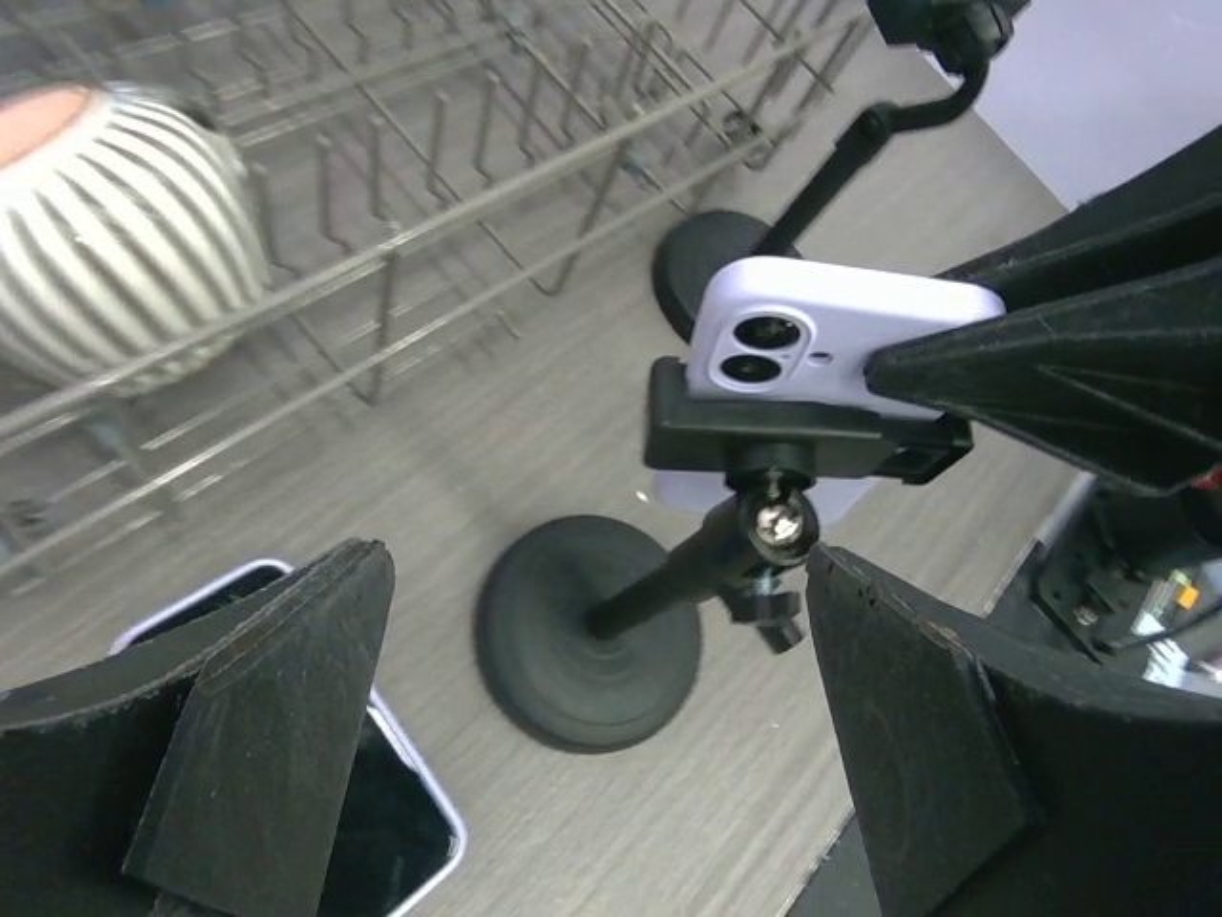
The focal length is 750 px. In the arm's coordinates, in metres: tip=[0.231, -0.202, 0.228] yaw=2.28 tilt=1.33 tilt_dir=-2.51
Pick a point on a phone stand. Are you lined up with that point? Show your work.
Phone stand: pixel (587, 619)
Where the gripper would land if it went straight down: (452, 699)
Gap right in the image ~ 0.056 m
Gap up in the image ~ 0.036 m
Image right, in the arm's axes = (cos(yaw), sin(yaw)) = (cos(2.28), sin(2.28)) = (-0.651, 0.759)
Image up, in the arm's axes = (-sin(yaw), cos(yaw)) = (-0.759, -0.651)
Move = gap right * image right + gap up * image up = 0.056 * (-0.651, 0.759) + 0.036 * (-0.759, -0.651) = (-0.064, 0.019) m
Goal = tip + move = (0.231, -0.202) + (-0.064, 0.019) = (0.167, -0.183) m
Distance to move = sqrt((-0.064)**2 + 0.019**2) = 0.067 m
Lined up (within 0.02 m)? 0.067 >= 0.02, so no
